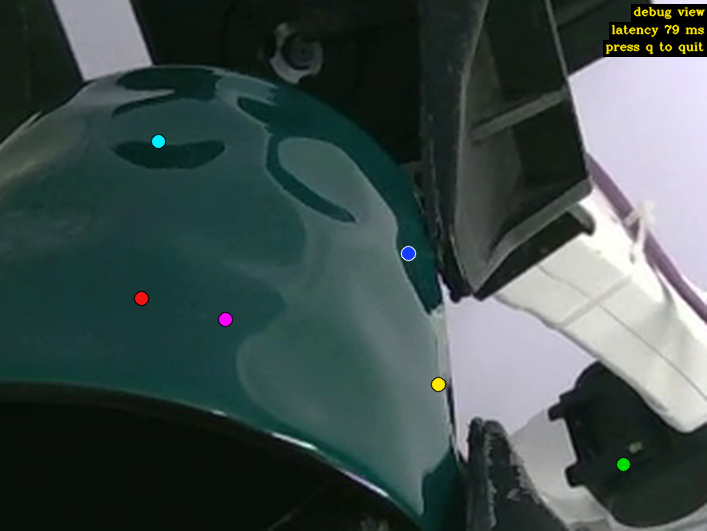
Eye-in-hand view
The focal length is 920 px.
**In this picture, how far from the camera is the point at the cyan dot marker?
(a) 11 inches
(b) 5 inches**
(b) 5 inches

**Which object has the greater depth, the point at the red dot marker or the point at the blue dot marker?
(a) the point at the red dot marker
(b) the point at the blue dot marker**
(b) the point at the blue dot marker

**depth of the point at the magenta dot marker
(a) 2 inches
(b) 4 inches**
(b) 4 inches

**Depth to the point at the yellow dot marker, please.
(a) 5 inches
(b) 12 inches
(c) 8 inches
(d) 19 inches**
(a) 5 inches

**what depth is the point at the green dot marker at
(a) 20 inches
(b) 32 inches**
(a) 20 inches

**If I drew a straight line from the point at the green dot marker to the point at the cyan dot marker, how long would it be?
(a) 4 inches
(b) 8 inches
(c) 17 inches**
(c) 17 inches

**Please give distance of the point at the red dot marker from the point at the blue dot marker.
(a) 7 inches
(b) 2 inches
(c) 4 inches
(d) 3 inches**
(b) 2 inches

